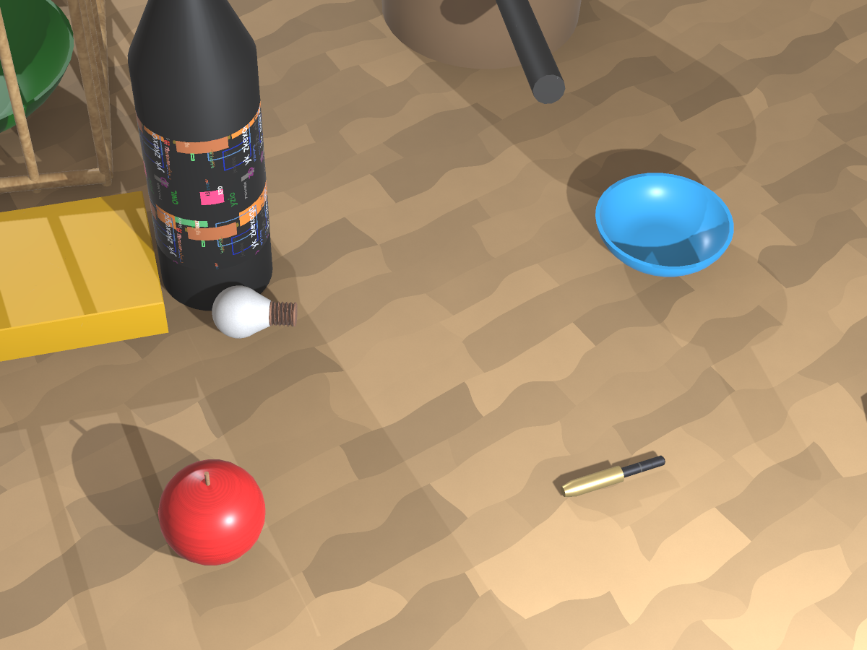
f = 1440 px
* **depth to the bowl at [664, 224] (centimeters):** 103
* **the point at [483, 640] camera range (centimeters):** 81
* **depth order the point at [237, 32] vs the point at [315, 226] - farther:** point at [315, 226]
* **the bulb at [249, 312] distance from viewpoint (centimeters):** 93
* **the point at [362, 302] depth from viewpoint (centimeters):** 98
